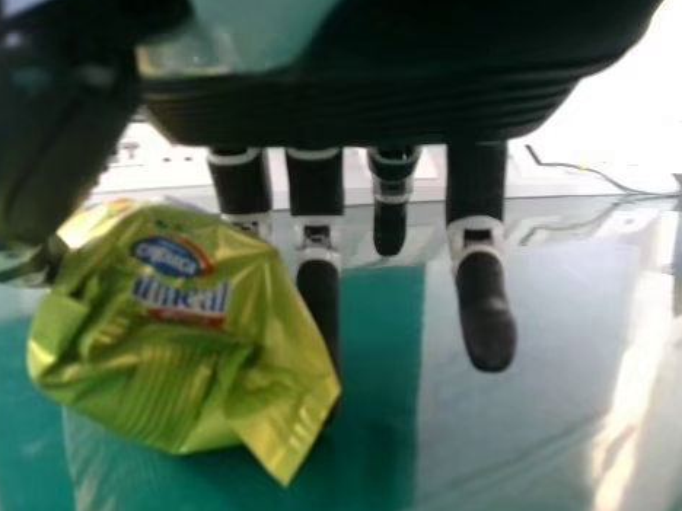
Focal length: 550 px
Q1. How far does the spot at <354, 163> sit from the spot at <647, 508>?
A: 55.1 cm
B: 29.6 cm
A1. A: 55.1 cm

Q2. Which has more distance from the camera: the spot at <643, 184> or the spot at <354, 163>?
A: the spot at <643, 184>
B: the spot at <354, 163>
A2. A: the spot at <643, 184>

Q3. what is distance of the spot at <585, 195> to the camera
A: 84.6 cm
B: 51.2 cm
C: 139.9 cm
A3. A: 84.6 cm

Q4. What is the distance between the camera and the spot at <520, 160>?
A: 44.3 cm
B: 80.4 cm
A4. B: 80.4 cm

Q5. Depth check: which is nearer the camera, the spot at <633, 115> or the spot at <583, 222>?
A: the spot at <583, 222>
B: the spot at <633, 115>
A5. A: the spot at <583, 222>

